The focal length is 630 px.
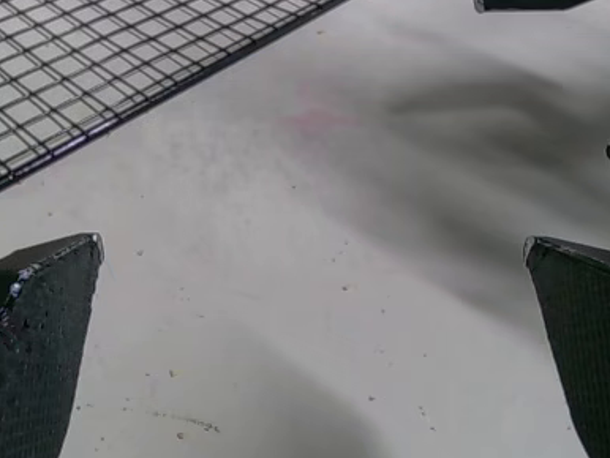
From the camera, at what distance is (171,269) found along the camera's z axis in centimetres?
15.9

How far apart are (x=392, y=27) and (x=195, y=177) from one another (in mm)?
112

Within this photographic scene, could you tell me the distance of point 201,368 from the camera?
0.461 ft

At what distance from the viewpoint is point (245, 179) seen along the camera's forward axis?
18.3 centimetres

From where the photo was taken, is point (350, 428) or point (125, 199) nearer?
point (350, 428)

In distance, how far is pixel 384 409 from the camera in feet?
0.452

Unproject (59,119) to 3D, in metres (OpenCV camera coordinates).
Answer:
(-0.080, -0.036, 0.196)

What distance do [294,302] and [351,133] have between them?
68 millimetres

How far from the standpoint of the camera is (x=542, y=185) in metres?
0.189

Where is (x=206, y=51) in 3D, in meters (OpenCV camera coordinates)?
(-0.037, -0.066, 0.226)

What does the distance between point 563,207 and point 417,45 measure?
0.090 metres

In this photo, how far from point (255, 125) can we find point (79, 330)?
11.8 cm

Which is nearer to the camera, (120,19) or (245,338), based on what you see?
(245,338)

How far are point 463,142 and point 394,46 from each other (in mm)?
57

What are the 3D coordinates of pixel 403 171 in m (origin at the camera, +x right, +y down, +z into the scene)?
(0.029, -0.017, 0.189)

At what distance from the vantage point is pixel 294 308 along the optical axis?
0.154 m

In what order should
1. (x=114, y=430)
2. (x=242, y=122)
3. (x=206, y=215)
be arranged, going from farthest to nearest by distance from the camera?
(x=242, y=122) > (x=206, y=215) > (x=114, y=430)

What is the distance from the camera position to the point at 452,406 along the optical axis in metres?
0.140

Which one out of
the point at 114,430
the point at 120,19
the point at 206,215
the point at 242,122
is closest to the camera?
the point at 114,430

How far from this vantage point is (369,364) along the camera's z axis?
0.145m

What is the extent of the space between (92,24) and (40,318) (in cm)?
18.9

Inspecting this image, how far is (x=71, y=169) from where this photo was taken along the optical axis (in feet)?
0.591

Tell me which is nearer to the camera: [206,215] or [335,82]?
[206,215]
